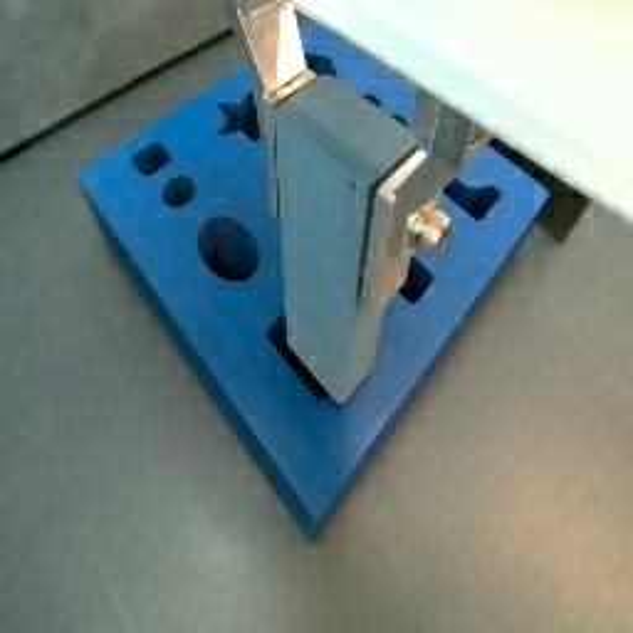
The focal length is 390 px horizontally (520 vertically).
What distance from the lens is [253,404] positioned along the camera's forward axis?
0.626 ft

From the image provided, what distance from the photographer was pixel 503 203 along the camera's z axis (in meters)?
0.26

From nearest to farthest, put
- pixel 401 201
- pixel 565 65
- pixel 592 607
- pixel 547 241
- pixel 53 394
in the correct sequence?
pixel 565 65 → pixel 401 201 → pixel 592 607 → pixel 53 394 → pixel 547 241

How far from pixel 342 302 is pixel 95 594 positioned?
17.2 centimetres

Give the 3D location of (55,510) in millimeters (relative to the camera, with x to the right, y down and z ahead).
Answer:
(-141, 80, 213)

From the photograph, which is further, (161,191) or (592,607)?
(161,191)

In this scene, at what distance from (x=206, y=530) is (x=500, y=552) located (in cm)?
16.2

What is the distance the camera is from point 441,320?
216 mm

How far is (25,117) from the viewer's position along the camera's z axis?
13.15 inches

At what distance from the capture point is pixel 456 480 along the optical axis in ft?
0.74

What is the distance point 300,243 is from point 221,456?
0.12 m

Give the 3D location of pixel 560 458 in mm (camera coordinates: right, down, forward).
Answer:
(153, 64, 234)

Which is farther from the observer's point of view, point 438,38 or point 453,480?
point 453,480

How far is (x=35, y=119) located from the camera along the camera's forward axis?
13.30 inches

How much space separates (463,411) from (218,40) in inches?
14.86

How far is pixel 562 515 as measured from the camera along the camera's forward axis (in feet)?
0.72

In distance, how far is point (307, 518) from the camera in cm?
18.3

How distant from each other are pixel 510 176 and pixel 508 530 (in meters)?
0.17

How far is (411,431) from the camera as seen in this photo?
239mm

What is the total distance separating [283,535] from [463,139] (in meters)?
0.17

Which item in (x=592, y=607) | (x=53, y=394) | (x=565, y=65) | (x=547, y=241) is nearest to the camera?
(x=565, y=65)

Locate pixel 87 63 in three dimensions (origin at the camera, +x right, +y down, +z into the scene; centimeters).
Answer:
(-20.5, -17.8, 35.5)
